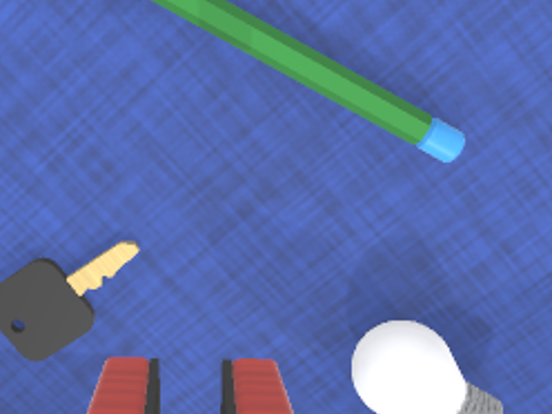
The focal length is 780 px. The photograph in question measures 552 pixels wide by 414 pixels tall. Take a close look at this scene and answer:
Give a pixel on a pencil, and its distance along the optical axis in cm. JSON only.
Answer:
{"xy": [283, 52], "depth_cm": 17.9}

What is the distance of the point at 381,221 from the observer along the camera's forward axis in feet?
0.660

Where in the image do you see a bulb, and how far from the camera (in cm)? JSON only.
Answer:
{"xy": [419, 379], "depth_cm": 18.8}

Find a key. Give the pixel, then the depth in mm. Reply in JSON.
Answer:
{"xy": [52, 301], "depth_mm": 199}

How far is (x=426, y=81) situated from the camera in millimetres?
191

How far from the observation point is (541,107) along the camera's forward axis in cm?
19.5

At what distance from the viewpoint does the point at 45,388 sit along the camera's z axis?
21.1 cm

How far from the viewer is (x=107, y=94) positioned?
0.612 ft
